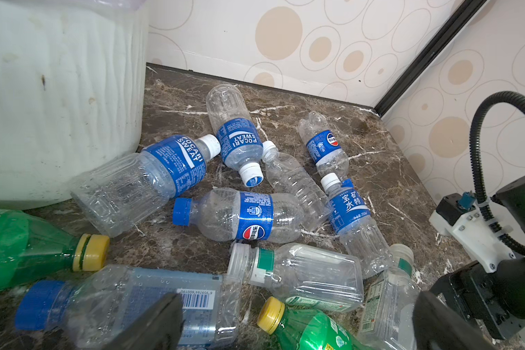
The end effector points straight at the yellow cap at <272, 310> after shifting 2.2 centimeters left and 13.8 centimeters down.
From where the picture was taken, the green bottle at <32, 258> is about 18.3 centimeters away.
The lateral move that lines the hand up with the green bottle at <32, 258> is 20.9 centimeters left.
The remaining forward travel before the fingers are even with the yellow cap at <272, 310> is 9.5 centimeters.
